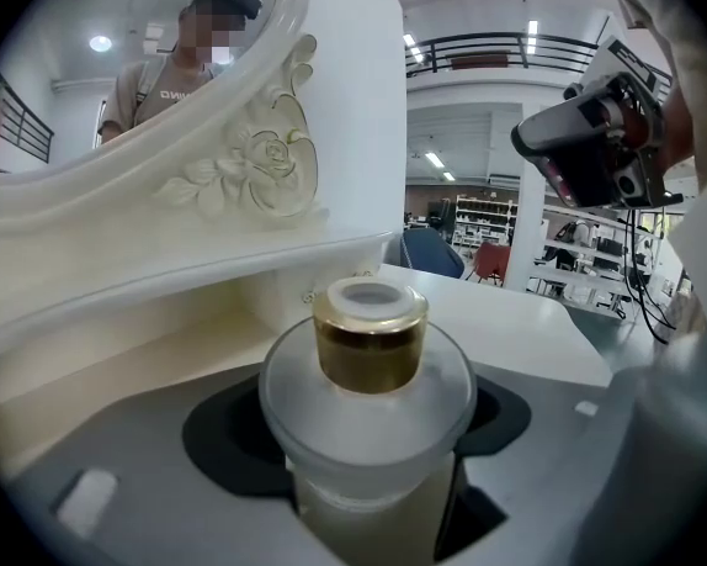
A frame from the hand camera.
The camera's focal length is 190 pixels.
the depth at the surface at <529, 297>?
Approximately 24.9 cm.
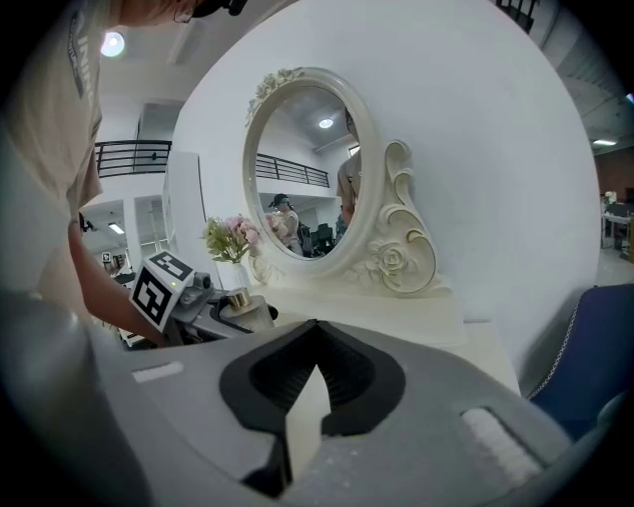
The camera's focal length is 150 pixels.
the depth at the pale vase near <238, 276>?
Approximately 51.9 cm.
